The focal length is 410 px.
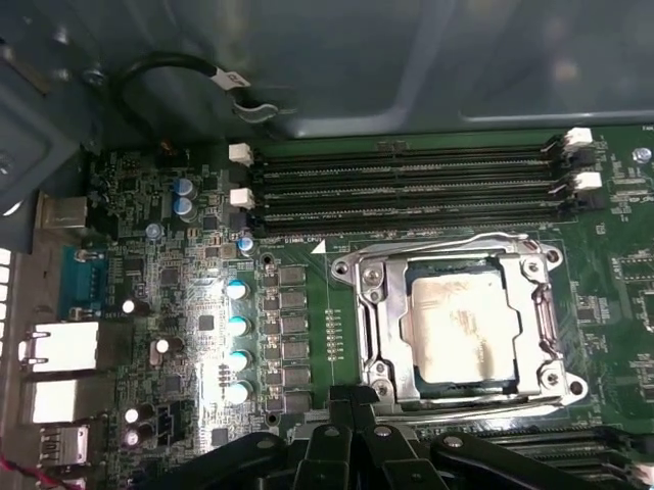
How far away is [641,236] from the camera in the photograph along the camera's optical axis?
7.17 inches

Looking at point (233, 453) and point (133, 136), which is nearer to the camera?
point (233, 453)

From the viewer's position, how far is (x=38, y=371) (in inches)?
5.49

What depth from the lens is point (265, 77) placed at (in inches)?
6.01

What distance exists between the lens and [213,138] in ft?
0.613

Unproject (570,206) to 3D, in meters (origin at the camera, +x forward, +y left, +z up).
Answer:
(0.172, -0.105, 0.018)

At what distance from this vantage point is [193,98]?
157 millimetres

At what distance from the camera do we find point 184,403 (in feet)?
0.541

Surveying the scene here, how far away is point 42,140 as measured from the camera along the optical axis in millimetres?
123

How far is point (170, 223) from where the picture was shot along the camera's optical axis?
0.181 meters

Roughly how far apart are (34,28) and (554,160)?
199 mm

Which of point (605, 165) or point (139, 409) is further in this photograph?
point (605, 165)

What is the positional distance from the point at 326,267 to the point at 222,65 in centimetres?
8.9

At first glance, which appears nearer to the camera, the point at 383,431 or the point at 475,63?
the point at 383,431

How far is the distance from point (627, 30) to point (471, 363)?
13.0cm

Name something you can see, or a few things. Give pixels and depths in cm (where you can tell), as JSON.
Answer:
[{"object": "cpu cover", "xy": [380, 338], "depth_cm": 16.7}, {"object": "thin metal lever", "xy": [439, 244], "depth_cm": 17.8}, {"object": "green board", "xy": [312, 314], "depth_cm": 17.3}, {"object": "black cable", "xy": [174, 60]}]

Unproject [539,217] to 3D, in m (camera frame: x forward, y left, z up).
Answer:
(0.181, -0.096, 0.014)

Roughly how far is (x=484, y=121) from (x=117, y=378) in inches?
7.74
